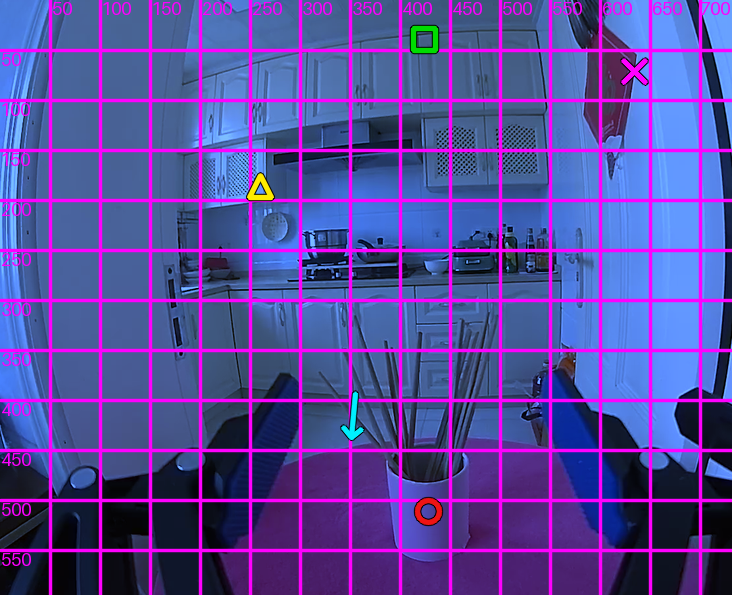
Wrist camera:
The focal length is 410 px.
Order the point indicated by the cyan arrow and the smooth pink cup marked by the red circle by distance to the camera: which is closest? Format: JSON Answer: {"answer": "smooth pink cup marked by the red circle"}
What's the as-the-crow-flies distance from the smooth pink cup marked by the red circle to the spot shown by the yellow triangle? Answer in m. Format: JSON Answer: {"answer_m": 2.70}
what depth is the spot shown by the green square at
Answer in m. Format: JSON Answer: {"answer_m": 2.18}
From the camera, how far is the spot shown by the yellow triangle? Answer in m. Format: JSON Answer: {"answer_m": 2.73}
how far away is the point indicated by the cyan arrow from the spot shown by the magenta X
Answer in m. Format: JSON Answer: {"answer_m": 2.02}
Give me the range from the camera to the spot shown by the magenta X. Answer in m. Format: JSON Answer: {"answer_m": 0.57}
